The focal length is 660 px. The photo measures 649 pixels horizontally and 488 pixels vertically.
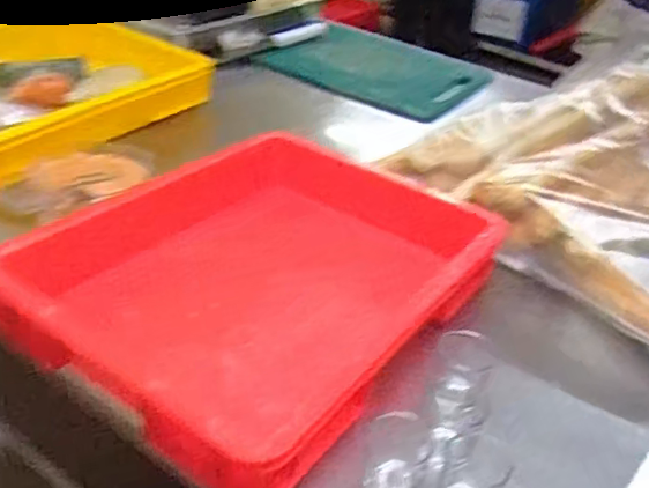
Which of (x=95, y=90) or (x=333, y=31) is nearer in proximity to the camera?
(x=95, y=90)

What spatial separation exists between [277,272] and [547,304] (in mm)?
325

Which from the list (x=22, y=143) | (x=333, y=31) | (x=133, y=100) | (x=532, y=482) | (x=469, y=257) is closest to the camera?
(x=532, y=482)

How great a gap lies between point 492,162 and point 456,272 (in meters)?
0.28

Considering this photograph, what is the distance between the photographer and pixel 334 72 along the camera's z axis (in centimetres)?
136.5

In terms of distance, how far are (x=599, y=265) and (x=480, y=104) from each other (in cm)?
58.2

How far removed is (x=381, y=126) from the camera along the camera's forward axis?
49.38 inches

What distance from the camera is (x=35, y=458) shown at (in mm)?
873

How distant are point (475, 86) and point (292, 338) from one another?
83.3 cm

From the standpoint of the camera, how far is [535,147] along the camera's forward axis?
0.90 m

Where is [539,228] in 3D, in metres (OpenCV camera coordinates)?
(0.254, -0.018, 0.783)

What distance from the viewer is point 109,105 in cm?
96.8

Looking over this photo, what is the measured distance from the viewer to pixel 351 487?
534 mm

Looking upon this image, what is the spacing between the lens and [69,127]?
910 mm

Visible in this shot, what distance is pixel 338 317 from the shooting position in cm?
71.4

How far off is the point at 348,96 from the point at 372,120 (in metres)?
0.08

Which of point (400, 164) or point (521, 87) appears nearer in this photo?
point (400, 164)

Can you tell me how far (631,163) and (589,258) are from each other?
0.22 m

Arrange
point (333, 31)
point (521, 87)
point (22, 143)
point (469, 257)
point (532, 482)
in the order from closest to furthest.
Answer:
point (532, 482) → point (469, 257) → point (22, 143) → point (521, 87) → point (333, 31)

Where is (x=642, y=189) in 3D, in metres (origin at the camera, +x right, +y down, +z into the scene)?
(0.423, -0.073, 0.882)

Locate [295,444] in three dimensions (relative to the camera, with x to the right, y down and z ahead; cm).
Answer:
(-2.1, 14.5, 48.0)

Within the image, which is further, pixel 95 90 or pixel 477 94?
pixel 477 94

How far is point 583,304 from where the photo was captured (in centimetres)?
75.9
